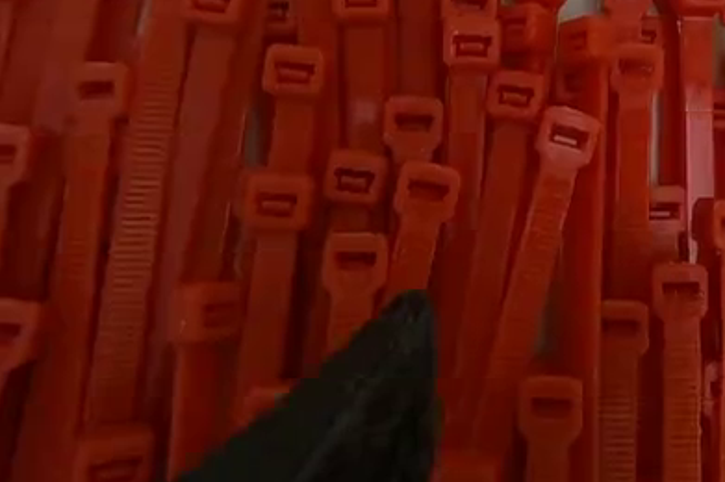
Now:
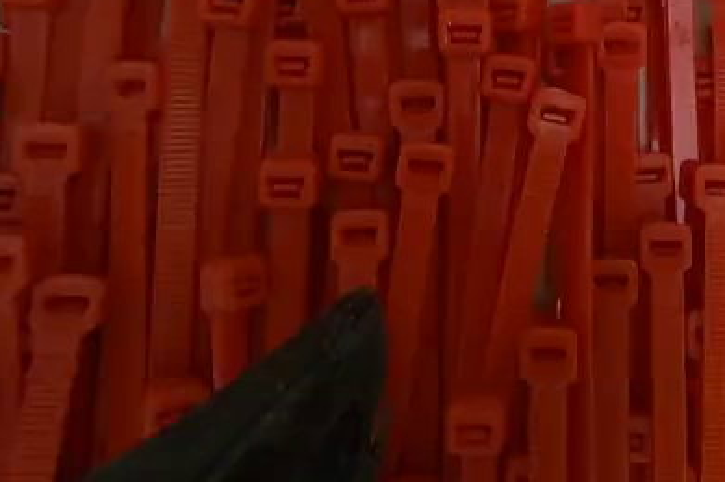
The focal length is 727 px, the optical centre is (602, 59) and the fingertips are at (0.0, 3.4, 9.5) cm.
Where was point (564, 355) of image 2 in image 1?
[568, 407]
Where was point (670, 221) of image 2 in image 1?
[684, 262]
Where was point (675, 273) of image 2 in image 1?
[691, 319]
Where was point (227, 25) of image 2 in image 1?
[211, 24]
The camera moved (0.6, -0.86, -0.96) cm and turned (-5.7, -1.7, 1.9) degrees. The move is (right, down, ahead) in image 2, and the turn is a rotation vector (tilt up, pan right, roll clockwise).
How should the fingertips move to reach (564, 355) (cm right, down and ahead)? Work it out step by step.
Same point in image 1: (568, 407)
Lens distortion: small
Without the rotation = (568, 407) rotated by (5.7, 1.7, -1.9) degrees = (600, 322)
Shift in x = 600 − 564 = 36 px
Pixels from centre = 600 − 602 = -2 px
Depth = (focal length × move right − pixels from centre × move ahead) / shift = (727 × 0.6 − (-2) × (-0.96)) / 36 = (436.2 − 1.92) / 36 = 434.28 / 36 = 12.1 cm
Right of the camera = (x − centre x) × depth / focal length = (564 − 602) × 12.1 / 727 = -0.6 cm
Down from the camera = (y − centre y) × depth / focal length = (355 − 59) × 12.1 / 727 = 4.9 cm
From the fingertips = (right, down, depth) − fingertips = (-0.6, 4.9, 12.1) − (0.0, 3.4, 9.5) = (-0.6, 1.5, 2.6) cm
Between the fingers? no
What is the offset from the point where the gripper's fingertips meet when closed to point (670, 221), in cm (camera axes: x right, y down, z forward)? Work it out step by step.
Same point in image 1: (684, 262)
Lens distortion: small
Without the rotation = (684, 262) rotated by (5.7, 1.7, -1.9) degrees = (709, 183)
Shift in x = 709 − 670 = 39 px
Pixels from centre = 709 − 602 = 107 px
Depth = (focal length × move right − pixels from centre × move ahead) / shift = (727 × 0.6 − 107 × (-0.96)) / 39 = (436.2 − (-102.72)) / 39 = 538.92 / 39 = 13.8 cm
Right of the camera = (x − centre x) × depth / focal length = (670 − 602) × 13.8 / 727 = 1.3 cm
Down from the camera = (y − centre y) × depth / focal length = (221 − 59) × 13.8 / 727 = 3.1 cm
From the fingertips = (right, down, depth) − fingertips = (1.3, 3.1, 13.8) − (0.0, 3.4, 9.5) = (1.3, -0.3, 4.3) cm
Between the fingers? no
